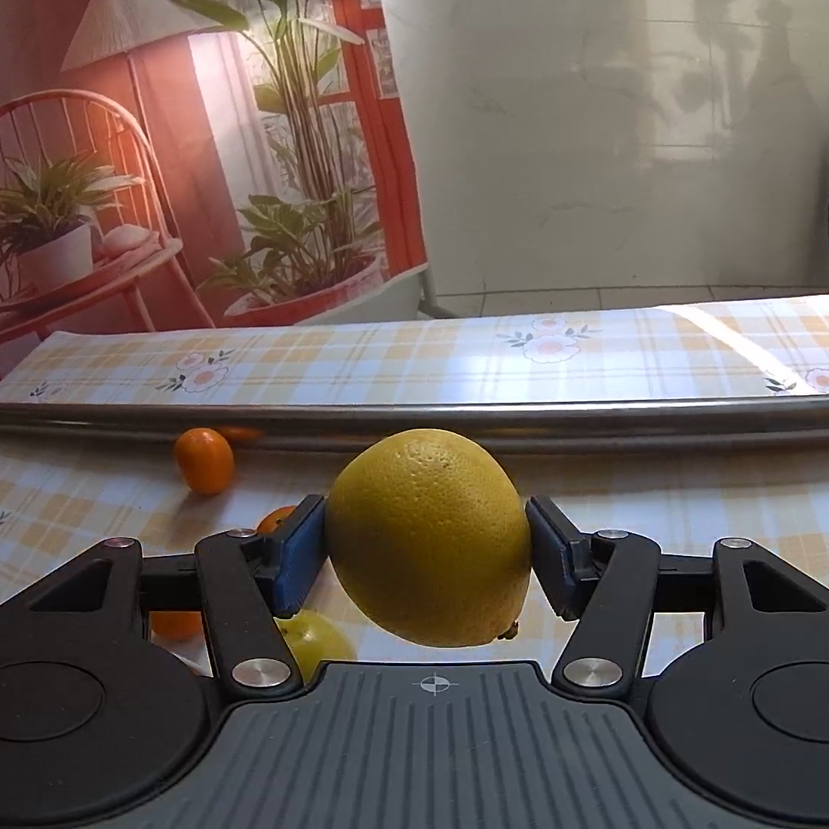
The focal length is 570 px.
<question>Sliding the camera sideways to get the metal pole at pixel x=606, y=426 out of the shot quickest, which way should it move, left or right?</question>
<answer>left</answer>
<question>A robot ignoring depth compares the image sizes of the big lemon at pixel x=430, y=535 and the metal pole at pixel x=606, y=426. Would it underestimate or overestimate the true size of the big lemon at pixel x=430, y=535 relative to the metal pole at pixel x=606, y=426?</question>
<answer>overestimate</answer>
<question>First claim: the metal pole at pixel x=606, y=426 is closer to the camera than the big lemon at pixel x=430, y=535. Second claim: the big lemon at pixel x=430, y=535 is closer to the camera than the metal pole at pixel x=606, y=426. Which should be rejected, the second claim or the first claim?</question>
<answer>the first claim</answer>
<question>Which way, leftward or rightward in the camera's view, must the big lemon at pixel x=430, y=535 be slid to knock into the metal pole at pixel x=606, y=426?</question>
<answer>rightward</answer>
